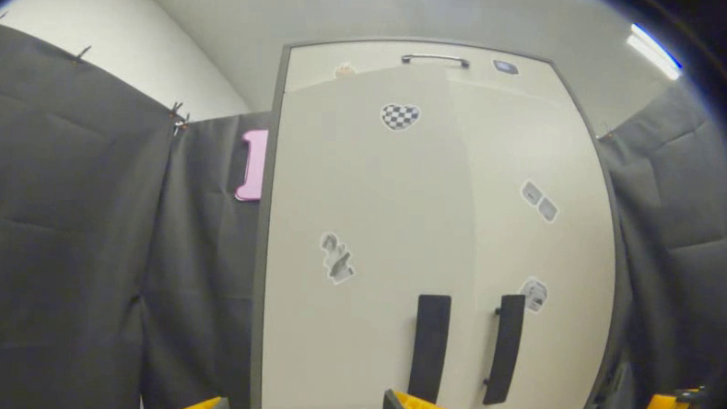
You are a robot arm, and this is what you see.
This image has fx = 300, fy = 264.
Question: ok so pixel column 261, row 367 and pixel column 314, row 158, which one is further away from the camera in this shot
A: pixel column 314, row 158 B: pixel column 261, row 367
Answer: A

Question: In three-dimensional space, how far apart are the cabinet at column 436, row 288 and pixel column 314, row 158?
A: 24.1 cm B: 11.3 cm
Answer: A

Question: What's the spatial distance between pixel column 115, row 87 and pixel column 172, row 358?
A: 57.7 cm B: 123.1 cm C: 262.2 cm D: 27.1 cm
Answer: B

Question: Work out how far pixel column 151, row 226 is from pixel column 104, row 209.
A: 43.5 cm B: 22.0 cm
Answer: B

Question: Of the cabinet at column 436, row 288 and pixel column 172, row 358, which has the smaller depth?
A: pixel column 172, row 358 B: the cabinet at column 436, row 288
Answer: B

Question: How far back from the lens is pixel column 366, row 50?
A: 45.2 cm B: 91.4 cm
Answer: A

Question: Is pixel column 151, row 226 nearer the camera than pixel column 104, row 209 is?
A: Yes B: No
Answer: B

